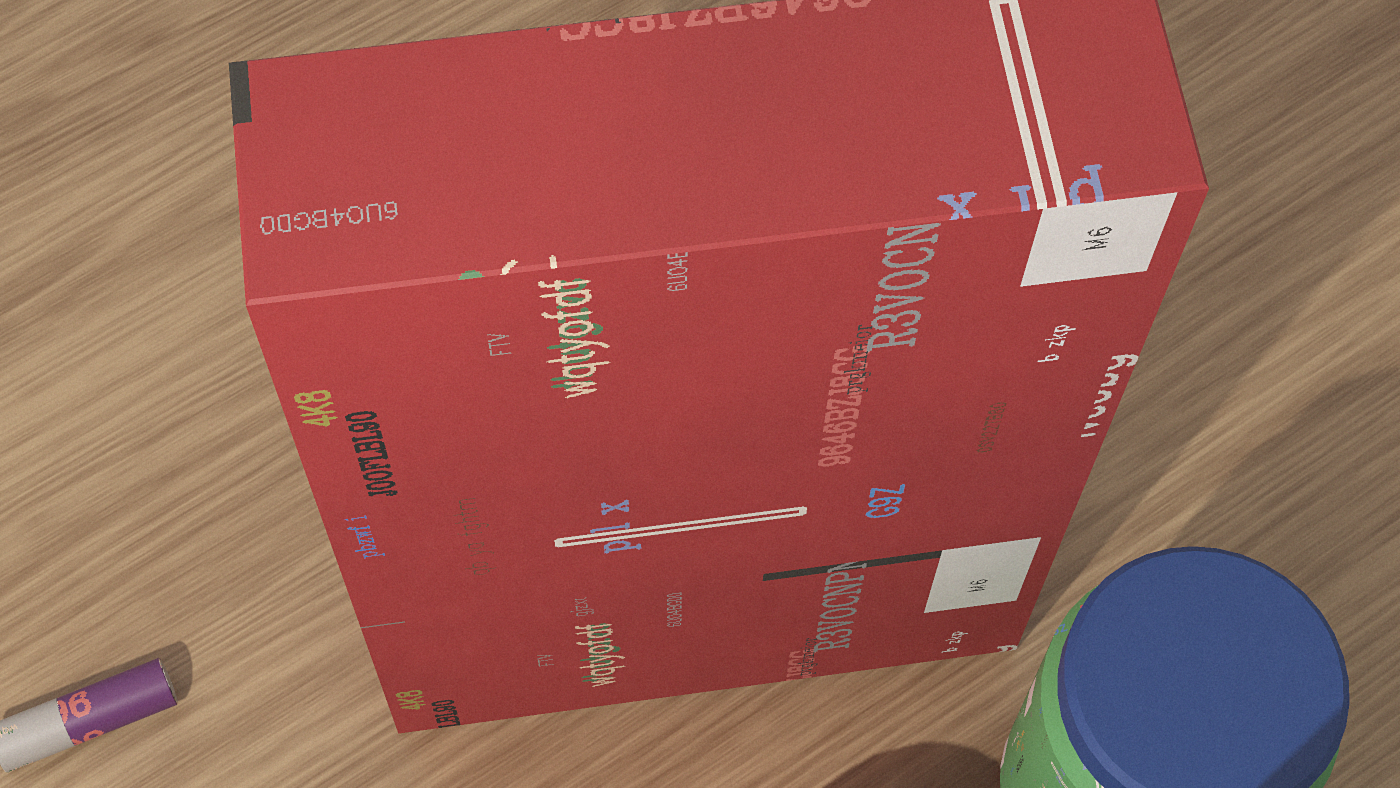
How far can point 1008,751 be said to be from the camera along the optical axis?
0.63 m

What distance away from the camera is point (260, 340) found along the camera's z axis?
0.43 m

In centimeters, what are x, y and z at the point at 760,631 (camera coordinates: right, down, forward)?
(1.6, 6.3, 62.1)

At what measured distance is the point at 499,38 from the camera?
17.39 inches

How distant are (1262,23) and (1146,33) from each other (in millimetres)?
337

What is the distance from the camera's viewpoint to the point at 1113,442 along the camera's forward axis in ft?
2.29

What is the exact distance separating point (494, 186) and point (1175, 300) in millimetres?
344

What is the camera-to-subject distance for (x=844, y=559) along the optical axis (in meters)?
0.58

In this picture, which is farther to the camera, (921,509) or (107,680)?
(107,680)

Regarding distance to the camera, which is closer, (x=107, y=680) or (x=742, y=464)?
(x=742, y=464)

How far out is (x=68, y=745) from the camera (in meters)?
0.65

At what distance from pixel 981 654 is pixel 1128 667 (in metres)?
0.11

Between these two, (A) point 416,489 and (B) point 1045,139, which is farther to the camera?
(A) point 416,489

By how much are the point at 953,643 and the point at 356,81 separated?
0.29 m

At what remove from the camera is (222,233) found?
0.72 m

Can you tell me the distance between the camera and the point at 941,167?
0.43 meters

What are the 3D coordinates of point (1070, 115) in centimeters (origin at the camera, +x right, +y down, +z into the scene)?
(7.0, -5.2, 43.6)

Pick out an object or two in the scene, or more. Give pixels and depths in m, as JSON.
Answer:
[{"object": "box", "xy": [707, 330], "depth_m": 0.454}]
